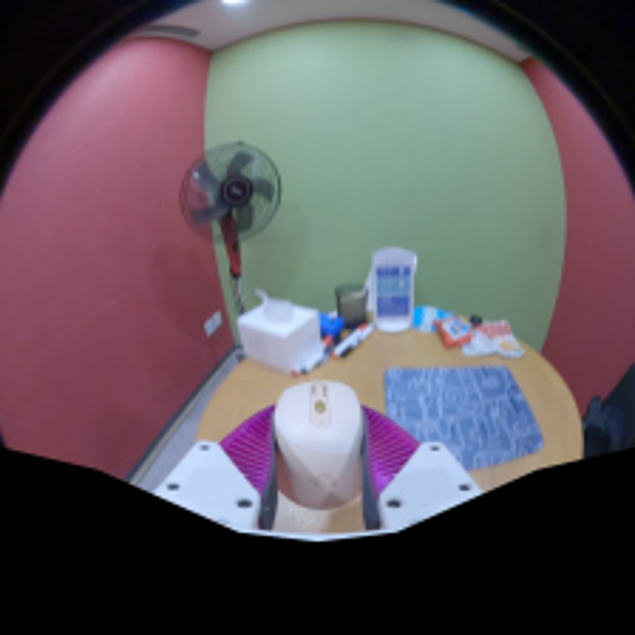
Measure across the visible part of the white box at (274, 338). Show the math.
Actual span ≈ 17.0 cm
Opposite edges: (241, 336), (317, 341)
Span in the image = √((317 - 241)² + (341 - 336)²) = 76 px
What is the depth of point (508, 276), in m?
1.16
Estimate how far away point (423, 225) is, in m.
1.19
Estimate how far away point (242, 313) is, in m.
1.27
